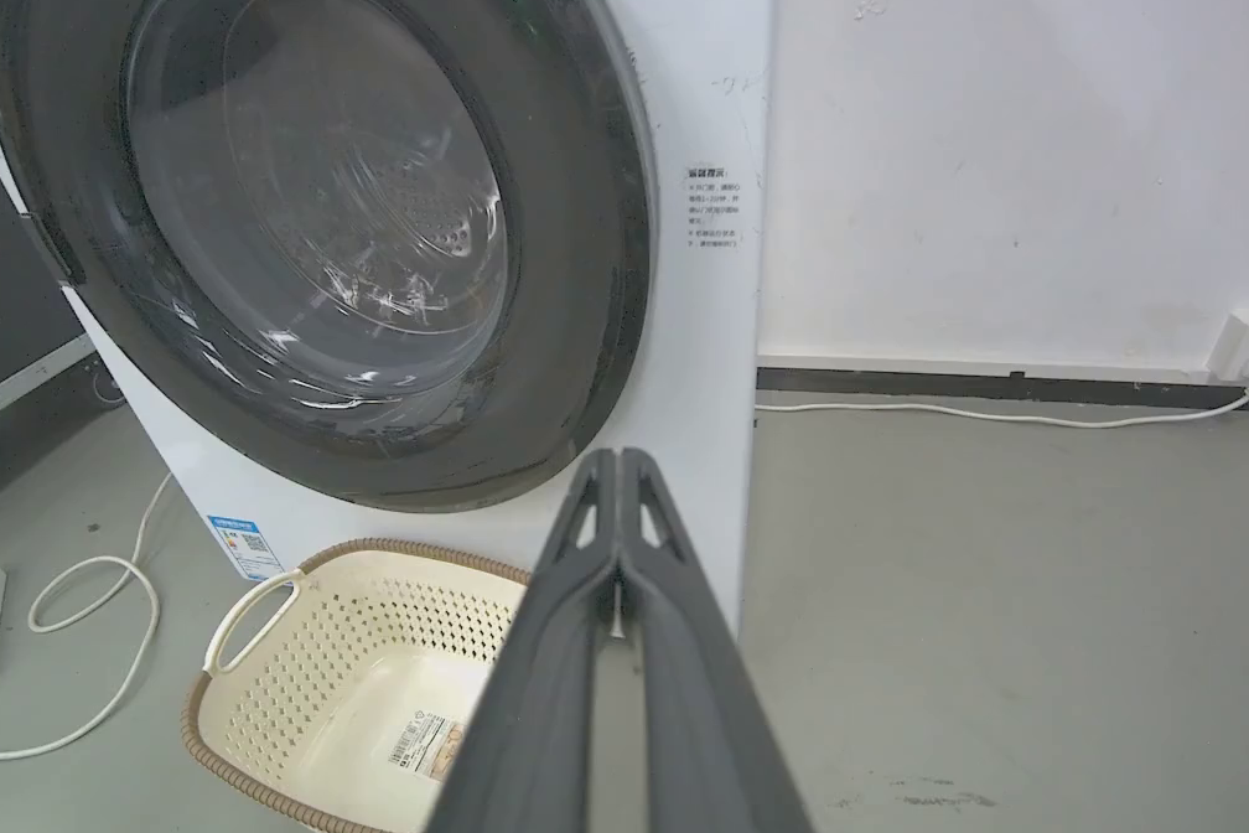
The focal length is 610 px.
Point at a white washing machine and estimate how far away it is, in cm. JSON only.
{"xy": [388, 200], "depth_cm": 44.4}
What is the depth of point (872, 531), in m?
0.765
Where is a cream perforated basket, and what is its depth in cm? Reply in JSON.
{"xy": [322, 718], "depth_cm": 61.6}
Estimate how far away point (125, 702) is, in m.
0.667
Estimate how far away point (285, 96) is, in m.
0.411
